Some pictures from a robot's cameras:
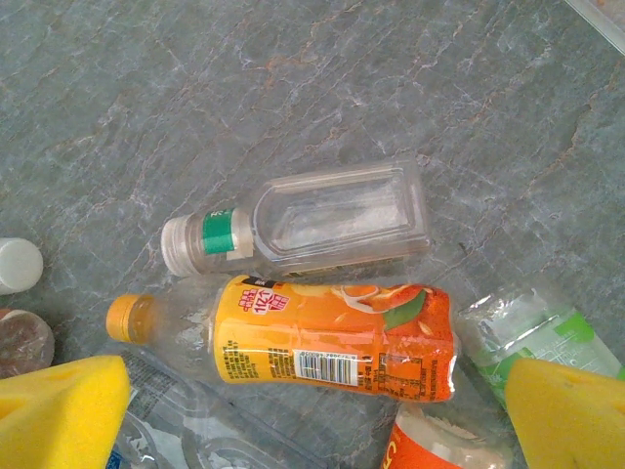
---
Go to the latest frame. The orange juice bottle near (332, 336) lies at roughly 19.4 cm from the camera.
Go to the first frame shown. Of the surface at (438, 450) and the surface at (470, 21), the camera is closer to the surface at (438, 450).
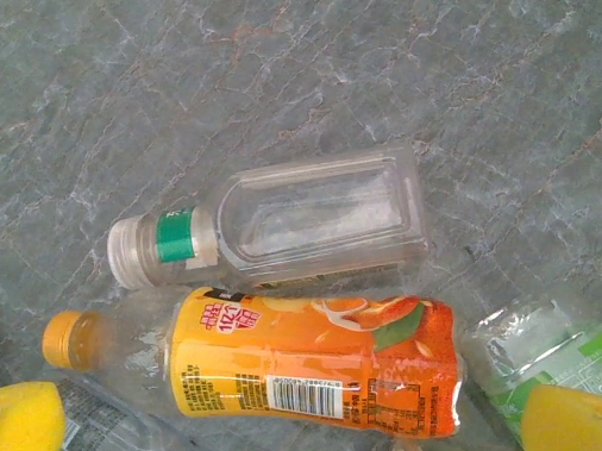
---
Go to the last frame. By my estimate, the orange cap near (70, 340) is 23.2 cm from the camera.
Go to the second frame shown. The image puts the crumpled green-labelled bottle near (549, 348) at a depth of 18.8 cm.
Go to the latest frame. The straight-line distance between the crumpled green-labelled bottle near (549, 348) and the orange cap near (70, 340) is 22.2 cm.
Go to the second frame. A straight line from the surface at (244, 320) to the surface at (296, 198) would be 6.2 cm long.
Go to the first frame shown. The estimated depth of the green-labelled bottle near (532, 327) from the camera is 18.4 cm.
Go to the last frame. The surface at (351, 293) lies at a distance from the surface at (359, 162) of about 7.7 cm.
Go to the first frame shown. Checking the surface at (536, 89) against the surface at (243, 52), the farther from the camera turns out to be the surface at (243, 52).
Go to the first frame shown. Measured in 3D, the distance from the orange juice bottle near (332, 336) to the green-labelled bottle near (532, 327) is 9.8 cm.
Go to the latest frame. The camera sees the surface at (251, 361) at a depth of 20.1 cm.
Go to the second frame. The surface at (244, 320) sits 21.0 cm from the camera.
